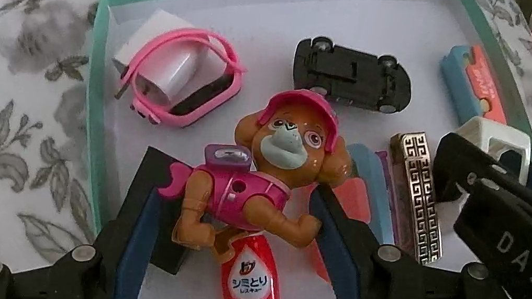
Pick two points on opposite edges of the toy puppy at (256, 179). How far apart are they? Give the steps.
Physical span ~ 4.4 cm
Endpoints: (229, 145), (308, 244)
Span in the image = sqrt((308 - 229)**2 + (244 - 145)**2) = 127 px
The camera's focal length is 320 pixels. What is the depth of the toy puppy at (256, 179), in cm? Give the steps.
Depth = focal length * physical span / span in the image = 320 * 4.4 / 127 = 11.1 cm
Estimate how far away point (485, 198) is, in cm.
7.1
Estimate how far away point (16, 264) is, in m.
0.151
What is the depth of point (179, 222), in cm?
10.6
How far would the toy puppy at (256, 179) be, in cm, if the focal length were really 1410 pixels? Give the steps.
Depth = focal length * physical span / span in the image = 1410 * 4.4 / 127 = 48.9 cm
